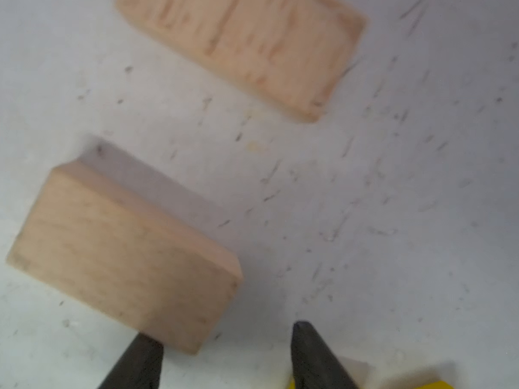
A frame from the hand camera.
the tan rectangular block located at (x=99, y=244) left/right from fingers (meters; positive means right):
-0.035
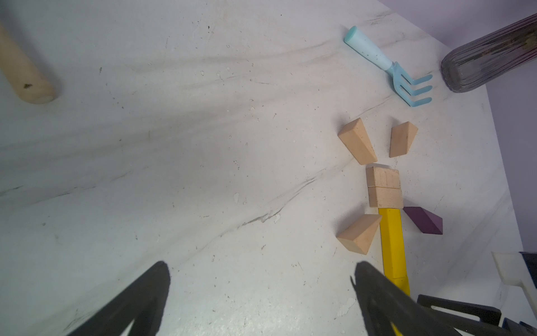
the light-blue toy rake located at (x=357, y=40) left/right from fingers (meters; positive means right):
0.162
